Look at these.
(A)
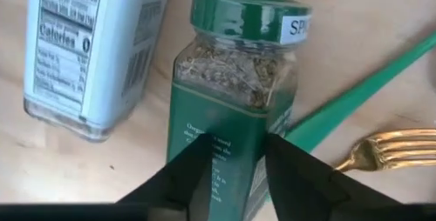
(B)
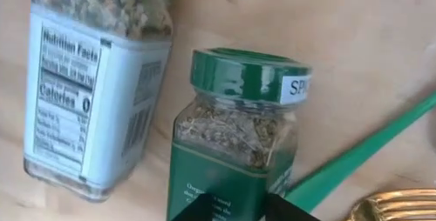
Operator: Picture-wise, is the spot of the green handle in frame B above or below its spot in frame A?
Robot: Below
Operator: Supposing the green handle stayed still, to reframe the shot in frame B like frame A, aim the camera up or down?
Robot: Down
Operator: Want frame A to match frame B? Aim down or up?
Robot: Up
